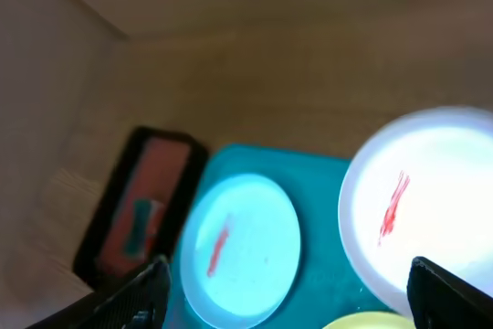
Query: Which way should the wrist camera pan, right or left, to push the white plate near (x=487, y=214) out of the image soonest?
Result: left
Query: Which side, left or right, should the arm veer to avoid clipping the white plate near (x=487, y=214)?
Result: left
